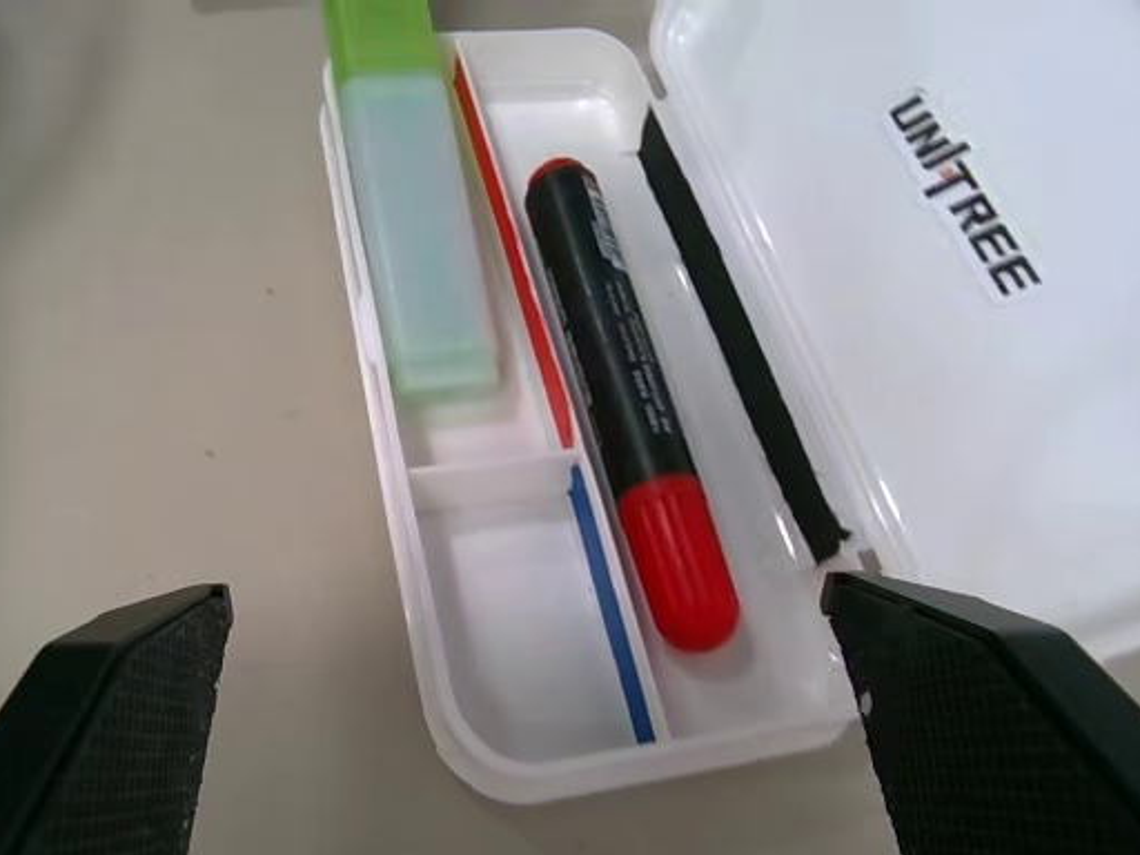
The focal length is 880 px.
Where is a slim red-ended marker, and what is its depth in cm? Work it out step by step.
Pixel: (646, 462)
Endpoints: (591, 418), (669, 392)
Apparent span = √((669 − 591)² + (418 − 392)²) = 82 px
Physical span ≈ 1.8 cm
Depth = focal length × physical span / apparent span = 880 × 1.8 / 82 = 19.3 cm
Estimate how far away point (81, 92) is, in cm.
26.0
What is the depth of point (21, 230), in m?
0.23
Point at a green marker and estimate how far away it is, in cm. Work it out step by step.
Pixel: (395, 110)
Endpoints: (358, 205), (463, 186)
Apparent span = √((463 − 358)² + (205 − 186)²) = 107 px
Physical span ≈ 2.7 cm
Depth = focal length × physical span / apparent span = 880 × 2.7 / 107 = 22.2 cm
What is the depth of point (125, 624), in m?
0.08
